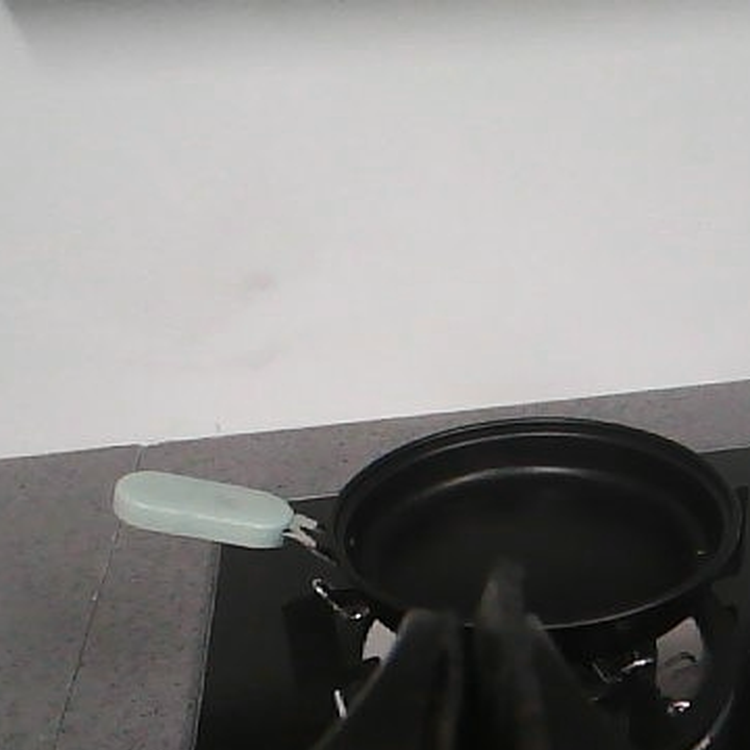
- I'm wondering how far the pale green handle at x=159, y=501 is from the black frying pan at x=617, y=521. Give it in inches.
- About 7.6 in apart.
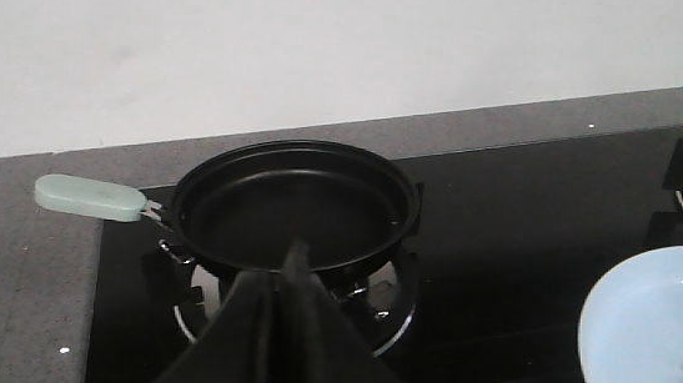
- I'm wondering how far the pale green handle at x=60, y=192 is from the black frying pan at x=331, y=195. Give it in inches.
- About 7.5 in apart.
